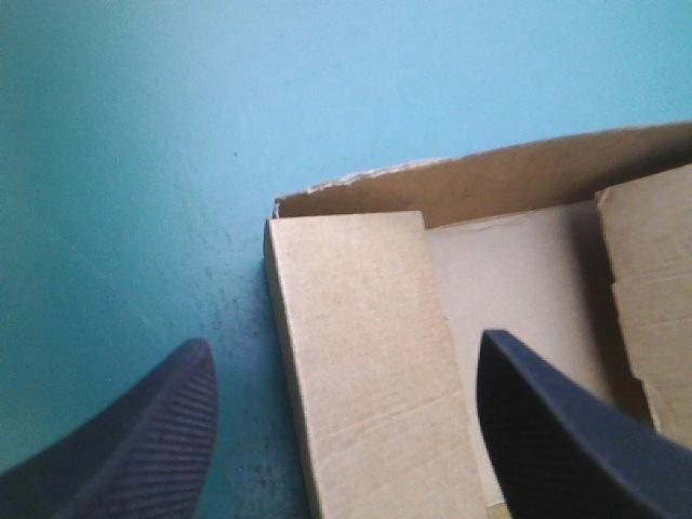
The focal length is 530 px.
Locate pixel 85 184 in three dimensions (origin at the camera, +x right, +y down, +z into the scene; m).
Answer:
(-0.160, -0.030, 0.336)

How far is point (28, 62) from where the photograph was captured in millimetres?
344

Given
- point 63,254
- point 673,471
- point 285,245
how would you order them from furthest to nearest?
point 63,254 > point 285,245 > point 673,471

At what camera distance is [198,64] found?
36.3cm

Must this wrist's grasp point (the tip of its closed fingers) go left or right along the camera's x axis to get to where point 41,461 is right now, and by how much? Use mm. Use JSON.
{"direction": "left", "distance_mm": 42}

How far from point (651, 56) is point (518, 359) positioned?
423 mm

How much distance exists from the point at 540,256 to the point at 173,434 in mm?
333

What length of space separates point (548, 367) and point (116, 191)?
0.305 meters

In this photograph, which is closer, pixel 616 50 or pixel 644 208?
pixel 644 208

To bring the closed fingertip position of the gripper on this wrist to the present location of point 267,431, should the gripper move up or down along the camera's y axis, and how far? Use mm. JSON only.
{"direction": "down", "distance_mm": 90}

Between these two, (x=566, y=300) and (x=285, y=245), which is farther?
(x=566, y=300)

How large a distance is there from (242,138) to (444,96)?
149mm

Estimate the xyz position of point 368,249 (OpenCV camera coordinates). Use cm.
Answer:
(1.3, 0.8, 25.7)

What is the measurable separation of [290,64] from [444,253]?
170 mm

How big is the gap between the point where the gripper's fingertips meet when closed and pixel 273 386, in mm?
226

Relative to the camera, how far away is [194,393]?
0.103 m

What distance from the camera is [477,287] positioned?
0.366 meters

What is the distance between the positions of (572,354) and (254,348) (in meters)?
0.215

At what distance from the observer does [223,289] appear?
1.112 feet

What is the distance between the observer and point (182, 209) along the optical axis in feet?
1.128

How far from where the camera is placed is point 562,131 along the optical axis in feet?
1.315

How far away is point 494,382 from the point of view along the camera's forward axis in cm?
10.6

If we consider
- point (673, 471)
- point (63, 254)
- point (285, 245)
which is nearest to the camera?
point (673, 471)

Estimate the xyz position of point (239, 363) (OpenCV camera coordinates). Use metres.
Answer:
(-0.063, 0.081, 0.332)

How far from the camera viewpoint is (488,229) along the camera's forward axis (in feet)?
1.234

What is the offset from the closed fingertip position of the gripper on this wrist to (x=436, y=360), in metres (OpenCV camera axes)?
(0.044, 0.031, 0.140)
